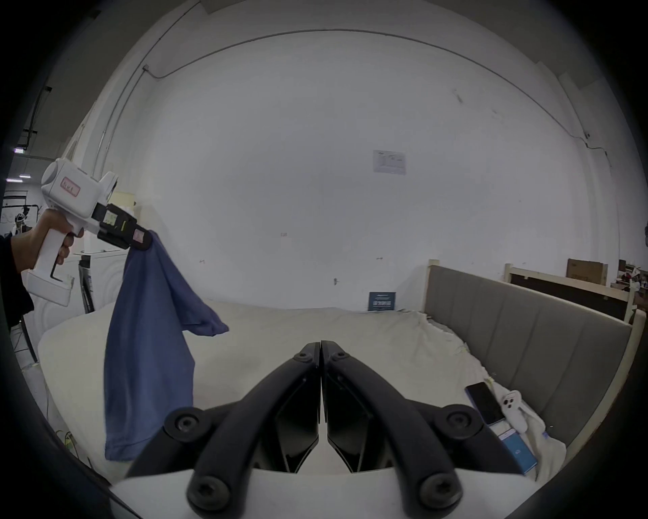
range to point (430, 253) (mm)	1152
est. distance point (229, 107) to point (249, 251) (mm)	1228
distance from camera to point (325, 328) (mm)	886
